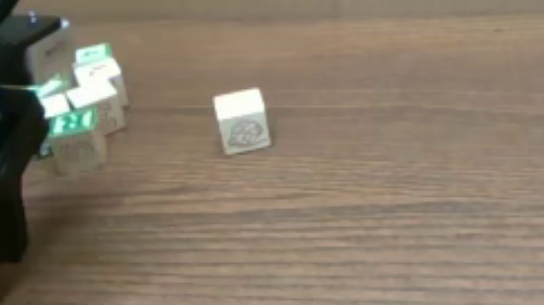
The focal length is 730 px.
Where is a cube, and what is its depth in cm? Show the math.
Location: (240, 117)
Opposite edges: (236, 92), (249, 151)
Apparent size = sqrt((249 - 236)^2 + (151 - 92)^2) = 60 px
True size ≈ 3.9 cm
Distance = focal length * true size / apparent size = 730 * 3.9 / 60 = 47.5 cm
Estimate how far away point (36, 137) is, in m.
0.342
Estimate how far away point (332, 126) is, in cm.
48.6
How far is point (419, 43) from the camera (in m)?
0.583
